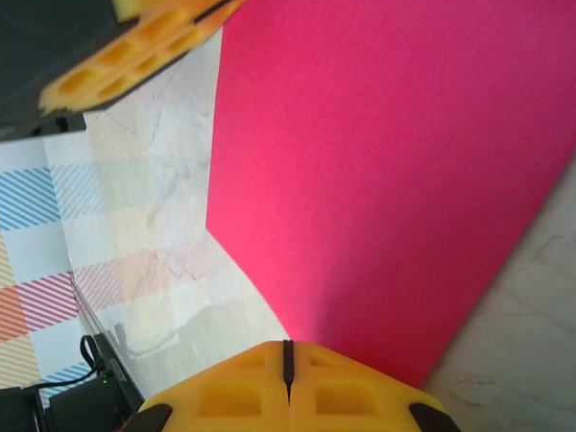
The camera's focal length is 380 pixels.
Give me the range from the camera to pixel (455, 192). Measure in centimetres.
6.5 centimetres.
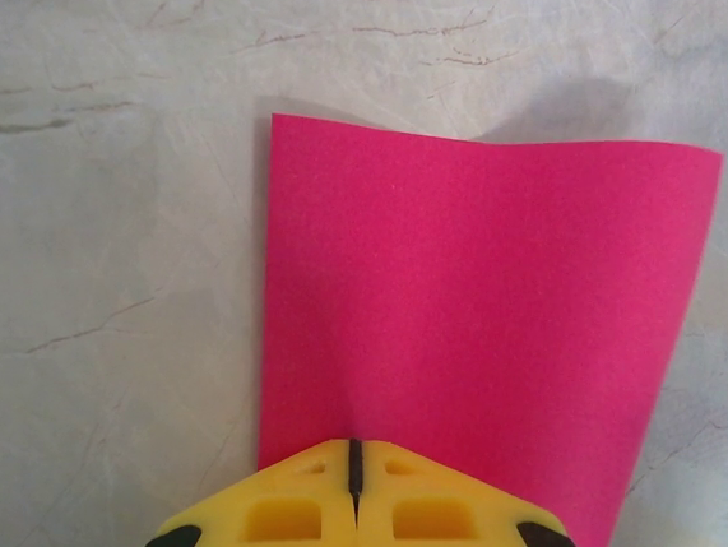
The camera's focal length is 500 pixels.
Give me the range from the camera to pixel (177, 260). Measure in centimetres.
7.2 centimetres.
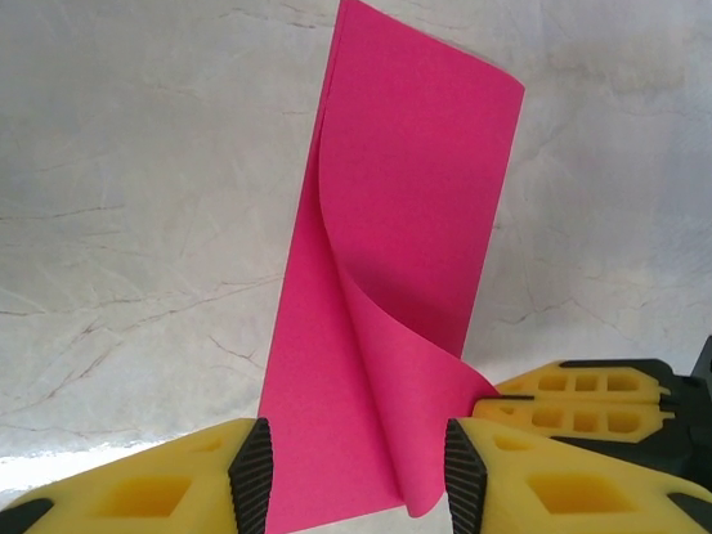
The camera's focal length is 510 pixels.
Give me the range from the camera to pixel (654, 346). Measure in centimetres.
36.6 centimetres.
